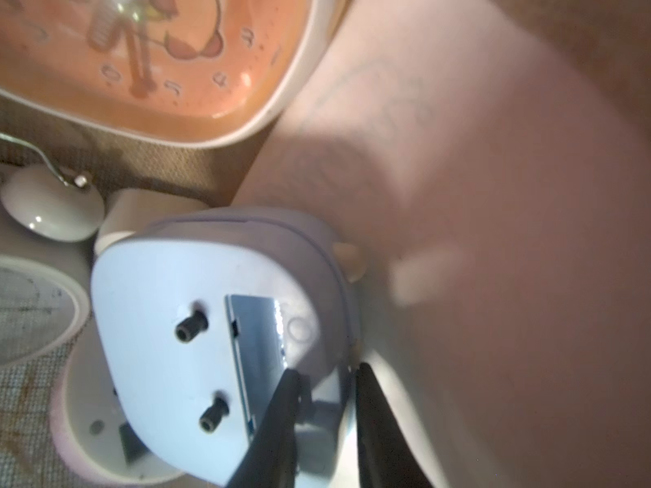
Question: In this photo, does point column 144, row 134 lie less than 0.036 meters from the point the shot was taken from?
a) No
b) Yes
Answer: a) No

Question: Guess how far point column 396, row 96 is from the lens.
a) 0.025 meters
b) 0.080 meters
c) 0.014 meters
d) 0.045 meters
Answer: b) 0.080 meters

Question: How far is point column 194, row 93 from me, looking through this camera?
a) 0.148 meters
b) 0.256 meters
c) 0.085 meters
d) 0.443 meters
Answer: c) 0.085 meters

